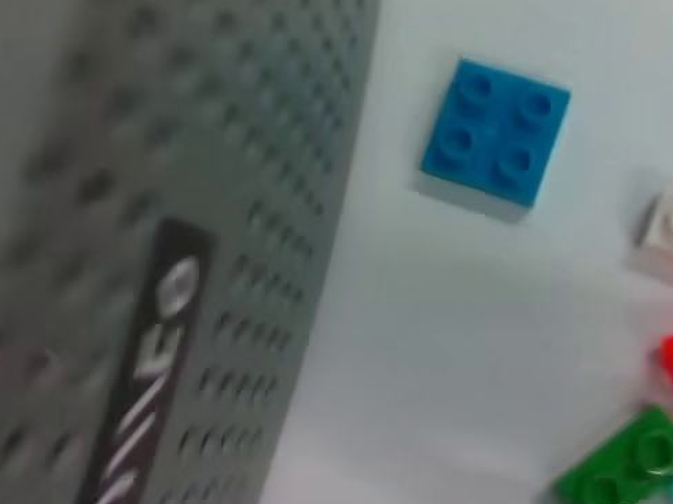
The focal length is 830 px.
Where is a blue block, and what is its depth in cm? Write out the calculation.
Position in the image: (495, 133)
Endpoints: (475, 188), (515, 74)
Apparent size = sqrt((515 - 475)**2 + (188 - 74)**2) = 121 px
Actual size ~ 3.2 cm
Depth = focal length * actual size / apparent size = 830 * 3.2 / 121 = 22.0 cm
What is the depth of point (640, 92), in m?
0.224
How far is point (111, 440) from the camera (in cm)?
11.2
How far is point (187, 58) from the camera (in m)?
0.110
